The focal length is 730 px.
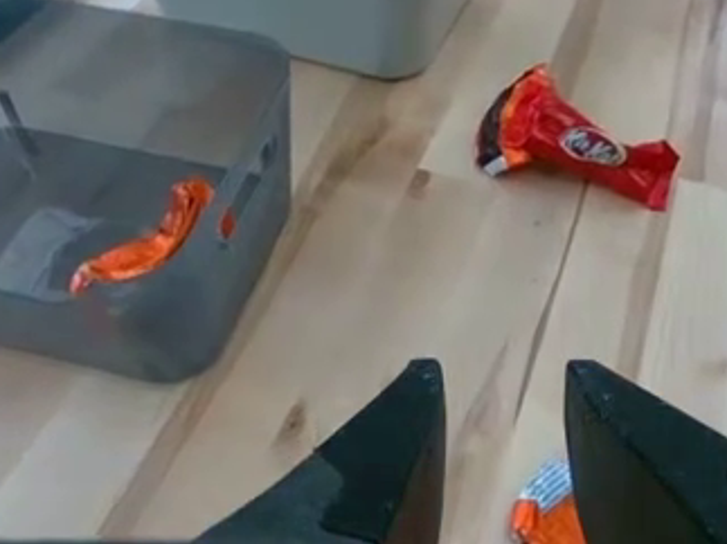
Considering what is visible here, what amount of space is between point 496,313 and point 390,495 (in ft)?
0.861

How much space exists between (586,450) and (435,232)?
10.40 inches

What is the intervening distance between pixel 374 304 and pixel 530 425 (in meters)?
0.087

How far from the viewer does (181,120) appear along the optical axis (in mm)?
369

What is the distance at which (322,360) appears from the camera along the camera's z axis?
313 mm

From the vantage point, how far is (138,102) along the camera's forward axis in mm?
369

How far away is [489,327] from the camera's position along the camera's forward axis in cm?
31.8

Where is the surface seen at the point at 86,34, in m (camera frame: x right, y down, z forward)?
(-0.124, -0.108, 0.342)

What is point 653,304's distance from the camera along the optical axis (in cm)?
32.1

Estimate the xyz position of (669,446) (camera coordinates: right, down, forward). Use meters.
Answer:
(0.032, 0.018, 0.073)

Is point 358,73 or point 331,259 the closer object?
point 331,259

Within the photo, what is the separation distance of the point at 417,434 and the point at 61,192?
1.114ft

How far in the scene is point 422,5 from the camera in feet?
1.260

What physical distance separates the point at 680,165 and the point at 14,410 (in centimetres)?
33.5

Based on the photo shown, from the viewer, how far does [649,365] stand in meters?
0.303

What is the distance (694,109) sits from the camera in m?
0.401

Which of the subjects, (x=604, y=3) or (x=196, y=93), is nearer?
(x=196, y=93)

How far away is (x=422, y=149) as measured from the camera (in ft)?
1.274

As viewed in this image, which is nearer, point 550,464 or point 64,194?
point 550,464

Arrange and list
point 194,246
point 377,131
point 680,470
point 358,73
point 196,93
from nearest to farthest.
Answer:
1. point 680,470
2. point 194,246
3. point 196,93
4. point 377,131
5. point 358,73

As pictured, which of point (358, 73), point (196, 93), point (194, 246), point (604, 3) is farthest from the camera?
point (604, 3)

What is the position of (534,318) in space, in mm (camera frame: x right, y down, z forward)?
(77, 21, 321)

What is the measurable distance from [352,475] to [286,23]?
1.257ft
